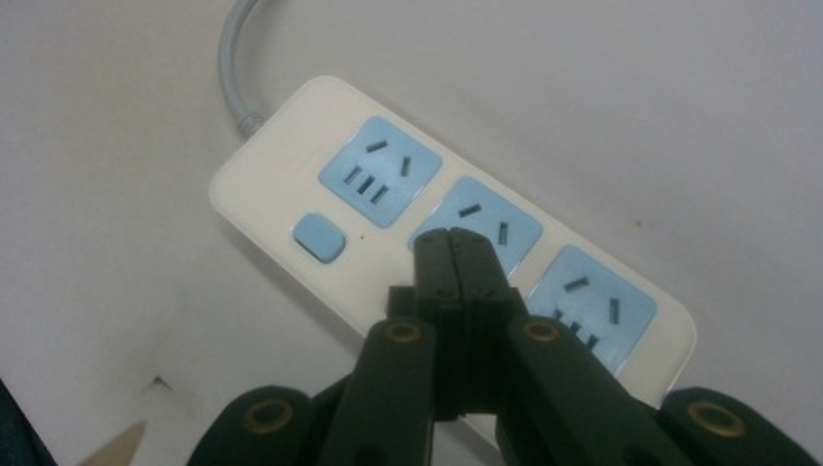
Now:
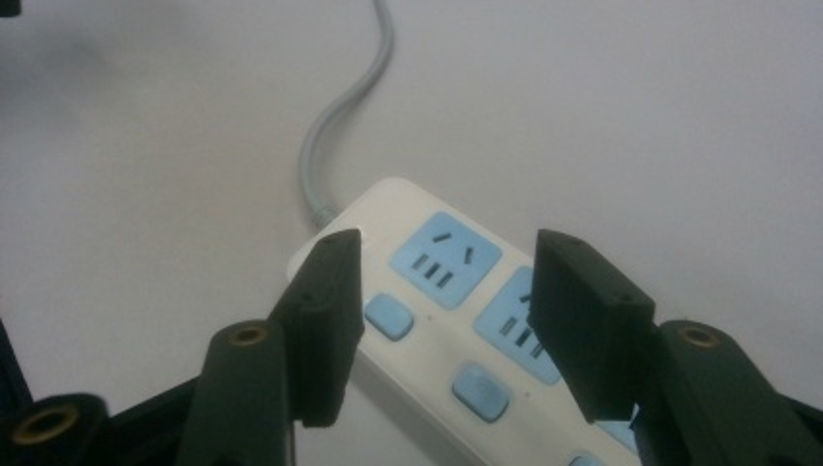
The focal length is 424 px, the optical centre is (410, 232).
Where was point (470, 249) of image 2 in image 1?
[408, 159]
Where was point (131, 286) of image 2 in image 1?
[49, 211]
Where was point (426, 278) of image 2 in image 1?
[359, 194]
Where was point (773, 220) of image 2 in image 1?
[746, 110]
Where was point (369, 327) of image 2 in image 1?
[299, 249]
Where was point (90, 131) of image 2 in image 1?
out of view
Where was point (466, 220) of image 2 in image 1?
[405, 125]
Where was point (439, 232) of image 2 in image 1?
[374, 140]
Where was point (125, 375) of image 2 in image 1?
[58, 305]
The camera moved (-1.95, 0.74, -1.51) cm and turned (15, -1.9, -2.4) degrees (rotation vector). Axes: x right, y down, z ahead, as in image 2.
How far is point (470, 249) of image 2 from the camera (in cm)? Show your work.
In image 1: (408, 159)
Lens distortion: small
With the camera's turn undone = (408, 159) rotated by (-15, 1.9, 2.4) degrees = (423, 271)
Disparity in x = 423 - 470 = -47 px
Pixels from centre = 423 - 410 = 13 px
Depth = (focal length × move right - pixels from centre × move ahead) / disparity = (424 × (-1.95) - 13 × (-1.51)) / (-47) = (-826.8 - (-19.63)) / (-47) = -807.17 / (-47) = 17.2 cm
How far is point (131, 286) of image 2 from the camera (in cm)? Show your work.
In image 1: (49, 211)
Lens distortion: small
With the camera's turn undone = (49, 211) rotated by (-15, 1.9, 2.4) degrees = (66, 308)
Disparity in x = 66 - 131 = -65 px
Pixels from centre = 66 - 410 = -344 px
Depth = (focal length × move right - pixels from centre × move ahead) / disparity = (424 × (-1.95) - (-344) × (-1.51)) / (-65) = (-826.8 - 519.44) / (-65) = -1346.24 / (-65) = 20.7 cm
